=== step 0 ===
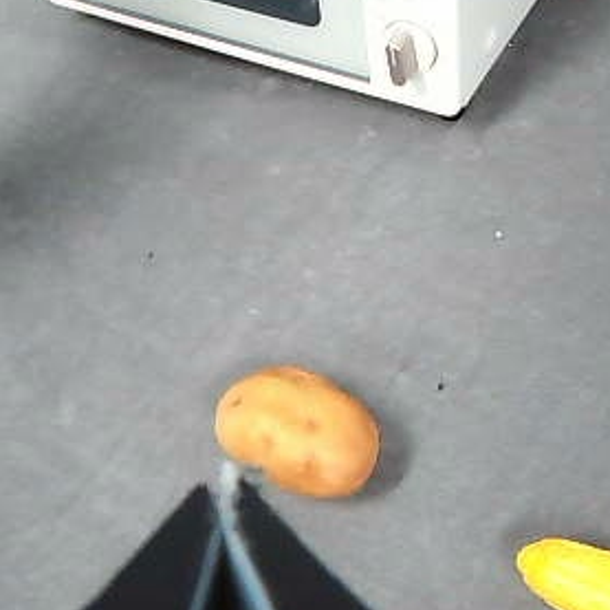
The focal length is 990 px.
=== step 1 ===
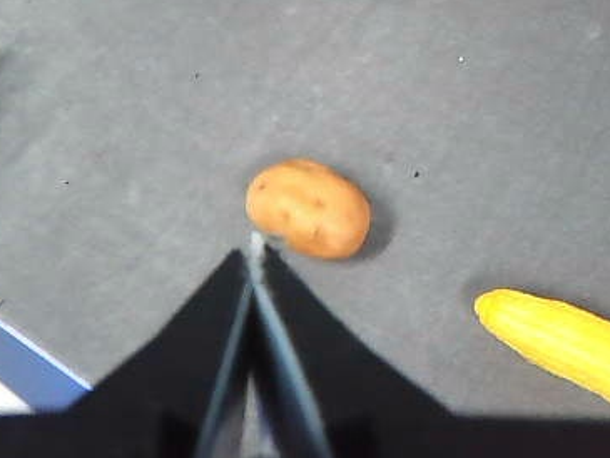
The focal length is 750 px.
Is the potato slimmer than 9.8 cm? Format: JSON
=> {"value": true}
